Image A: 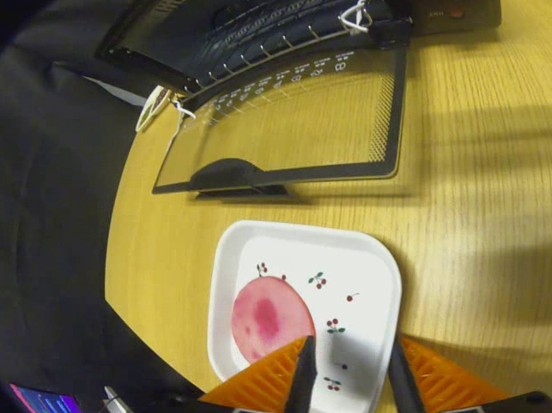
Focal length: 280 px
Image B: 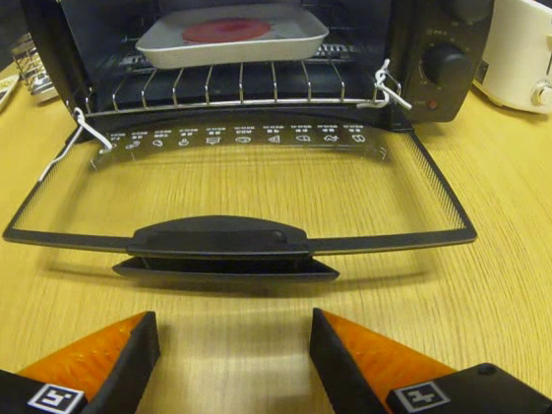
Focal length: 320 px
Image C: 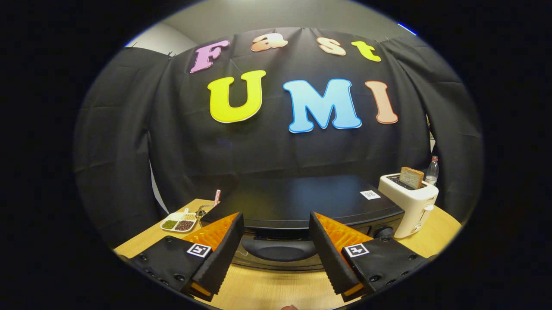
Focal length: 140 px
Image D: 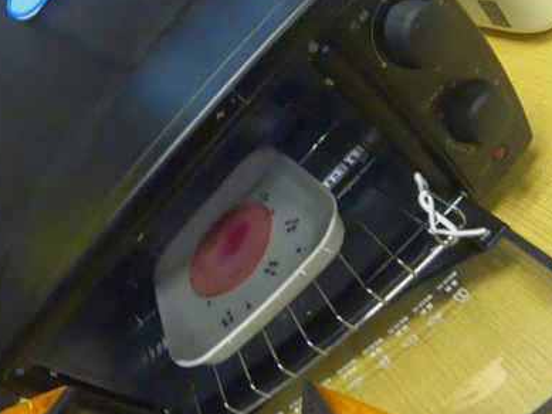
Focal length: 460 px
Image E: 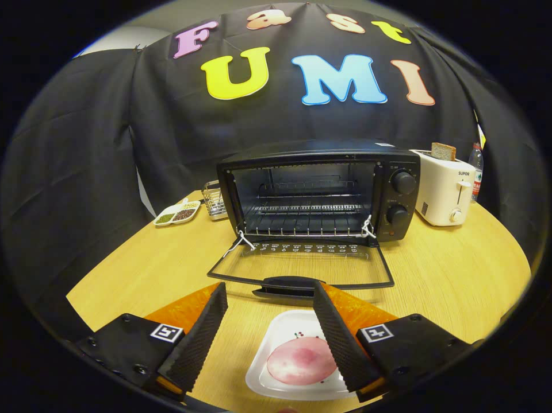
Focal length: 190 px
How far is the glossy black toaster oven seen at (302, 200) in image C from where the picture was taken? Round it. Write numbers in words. twenty-four centimetres
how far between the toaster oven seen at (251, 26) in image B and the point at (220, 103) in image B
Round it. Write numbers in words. ten centimetres
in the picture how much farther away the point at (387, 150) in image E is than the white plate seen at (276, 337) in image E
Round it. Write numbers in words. nine centimetres
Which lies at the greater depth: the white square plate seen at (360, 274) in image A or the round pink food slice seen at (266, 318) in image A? the round pink food slice
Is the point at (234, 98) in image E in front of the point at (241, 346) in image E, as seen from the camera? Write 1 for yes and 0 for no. 0
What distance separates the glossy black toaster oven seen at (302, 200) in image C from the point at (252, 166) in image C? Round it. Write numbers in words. forty-six centimetres
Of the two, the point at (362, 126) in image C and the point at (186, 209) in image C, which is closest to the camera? the point at (186, 209) in image C
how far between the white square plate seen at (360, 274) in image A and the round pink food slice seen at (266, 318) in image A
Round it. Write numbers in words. eight centimetres
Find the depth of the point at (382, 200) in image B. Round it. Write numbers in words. twenty-one centimetres
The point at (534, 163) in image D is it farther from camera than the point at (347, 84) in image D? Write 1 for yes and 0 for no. 1
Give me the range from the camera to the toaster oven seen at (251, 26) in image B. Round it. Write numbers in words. twenty-three centimetres
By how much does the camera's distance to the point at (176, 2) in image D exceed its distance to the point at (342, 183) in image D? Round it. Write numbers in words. twenty-seven centimetres
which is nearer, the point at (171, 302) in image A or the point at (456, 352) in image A the point at (456, 352) in image A
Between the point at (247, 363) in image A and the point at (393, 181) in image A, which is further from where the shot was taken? the point at (247, 363) in image A
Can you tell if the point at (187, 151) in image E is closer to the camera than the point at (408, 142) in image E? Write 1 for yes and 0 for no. 0
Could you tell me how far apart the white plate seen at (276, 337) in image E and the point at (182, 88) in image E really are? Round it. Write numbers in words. one hundred nine centimetres
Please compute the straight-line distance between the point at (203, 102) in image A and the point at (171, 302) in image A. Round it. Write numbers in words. twenty-seven centimetres
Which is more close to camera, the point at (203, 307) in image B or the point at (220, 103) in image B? the point at (203, 307) in image B
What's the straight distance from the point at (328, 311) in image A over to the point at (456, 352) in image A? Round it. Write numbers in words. eight centimetres
